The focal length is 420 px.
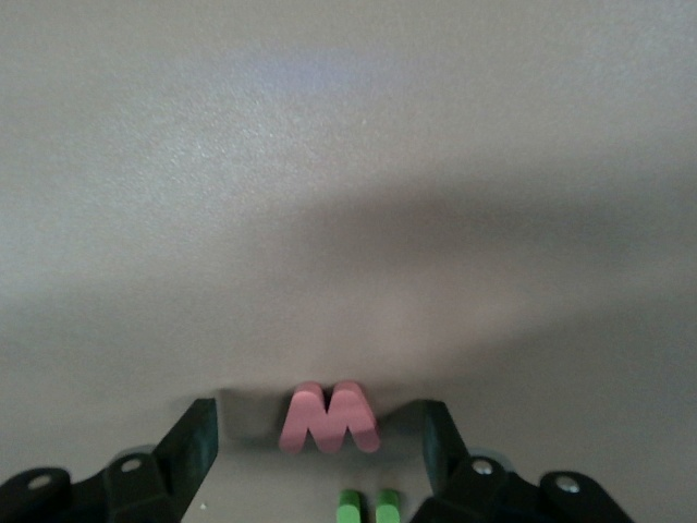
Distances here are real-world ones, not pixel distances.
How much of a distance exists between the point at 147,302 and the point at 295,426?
7.1cm

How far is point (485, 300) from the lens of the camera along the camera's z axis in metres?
0.144

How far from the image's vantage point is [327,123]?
13.8 cm

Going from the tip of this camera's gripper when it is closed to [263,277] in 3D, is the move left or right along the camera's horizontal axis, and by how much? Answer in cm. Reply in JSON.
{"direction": "left", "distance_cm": 2.0}

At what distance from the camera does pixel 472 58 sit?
13.1cm

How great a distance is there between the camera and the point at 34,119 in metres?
0.147

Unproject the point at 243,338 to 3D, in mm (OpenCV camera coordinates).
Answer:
(-39, 27, 154)

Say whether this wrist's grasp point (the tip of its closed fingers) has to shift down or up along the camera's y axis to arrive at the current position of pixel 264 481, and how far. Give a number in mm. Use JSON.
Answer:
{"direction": "down", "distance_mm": 25}

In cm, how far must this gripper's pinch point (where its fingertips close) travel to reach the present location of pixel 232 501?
5.0

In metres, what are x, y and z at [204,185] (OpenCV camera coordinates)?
(-0.051, -0.027, 0.145)

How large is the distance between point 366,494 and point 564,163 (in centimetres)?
13.8

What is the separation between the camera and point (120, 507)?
3.66 inches

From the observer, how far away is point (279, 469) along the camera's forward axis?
0.530ft

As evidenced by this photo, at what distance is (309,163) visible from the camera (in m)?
0.141

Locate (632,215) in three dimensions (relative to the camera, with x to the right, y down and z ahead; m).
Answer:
(0.091, -0.015, 0.135)

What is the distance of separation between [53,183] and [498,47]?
159mm

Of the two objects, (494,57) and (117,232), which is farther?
(117,232)

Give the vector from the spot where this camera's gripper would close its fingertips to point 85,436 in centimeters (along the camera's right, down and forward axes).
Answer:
(-9.5, 0.9, 0.3)

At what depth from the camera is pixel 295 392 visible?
0.146 m

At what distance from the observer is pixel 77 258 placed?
6.07 inches

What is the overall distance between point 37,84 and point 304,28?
0.095 m

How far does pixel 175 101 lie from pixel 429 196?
0.091 metres

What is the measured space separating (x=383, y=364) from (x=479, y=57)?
106 millimetres
